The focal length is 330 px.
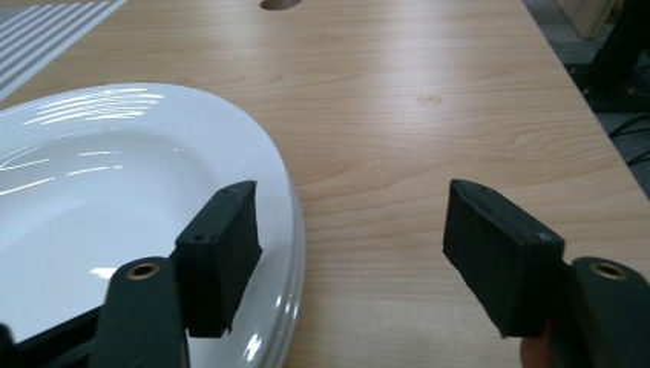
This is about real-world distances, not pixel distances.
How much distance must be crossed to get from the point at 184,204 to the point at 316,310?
81 millimetres

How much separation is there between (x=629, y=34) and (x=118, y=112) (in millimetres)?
1483

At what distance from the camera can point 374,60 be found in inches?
11.00

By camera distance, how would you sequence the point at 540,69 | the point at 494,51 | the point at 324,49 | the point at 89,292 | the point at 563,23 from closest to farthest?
1. the point at 89,292
2. the point at 540,69
3. the point at 494,51
4. the point at 324,49
5. the point at 563,23

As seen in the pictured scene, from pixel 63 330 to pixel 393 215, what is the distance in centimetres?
14.5

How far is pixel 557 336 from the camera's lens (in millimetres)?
67

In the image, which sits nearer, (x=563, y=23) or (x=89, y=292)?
(x=89, y=292)

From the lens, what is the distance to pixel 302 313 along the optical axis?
15.0cm

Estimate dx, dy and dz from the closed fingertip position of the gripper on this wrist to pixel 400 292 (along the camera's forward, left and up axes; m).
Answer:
(0.039, -0.026, -0.041)

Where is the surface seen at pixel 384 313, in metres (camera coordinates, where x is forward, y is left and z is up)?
(0.146, -0.027, -0.057)

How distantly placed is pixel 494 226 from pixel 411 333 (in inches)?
3.29

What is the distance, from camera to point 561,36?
4.733ft

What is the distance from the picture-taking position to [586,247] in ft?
0.512

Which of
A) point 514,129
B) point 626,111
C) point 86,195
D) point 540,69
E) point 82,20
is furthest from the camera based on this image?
point 626,111

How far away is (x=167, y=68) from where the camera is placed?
0.308m

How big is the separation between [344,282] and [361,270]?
0.010 meters

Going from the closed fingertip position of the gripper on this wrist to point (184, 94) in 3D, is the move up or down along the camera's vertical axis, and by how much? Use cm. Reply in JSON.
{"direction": "up", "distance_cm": 5.5}

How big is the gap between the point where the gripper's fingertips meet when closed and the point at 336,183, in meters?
0.085

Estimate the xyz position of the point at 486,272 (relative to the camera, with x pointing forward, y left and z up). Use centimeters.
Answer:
(7.9, -3.9, -2.1)

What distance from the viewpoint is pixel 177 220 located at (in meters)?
0.162

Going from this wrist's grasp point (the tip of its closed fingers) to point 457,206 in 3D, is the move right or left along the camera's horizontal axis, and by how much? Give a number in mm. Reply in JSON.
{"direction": "right", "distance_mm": 28}

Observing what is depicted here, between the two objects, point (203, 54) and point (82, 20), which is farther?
point (82, 20)

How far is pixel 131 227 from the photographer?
16.5 centimetres

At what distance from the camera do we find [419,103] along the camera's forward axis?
0.236 metres

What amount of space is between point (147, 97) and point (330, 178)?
0.355 feet

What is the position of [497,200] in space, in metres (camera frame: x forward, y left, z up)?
(0.085, -0.045, -0.004)

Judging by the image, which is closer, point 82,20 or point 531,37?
point 531,37
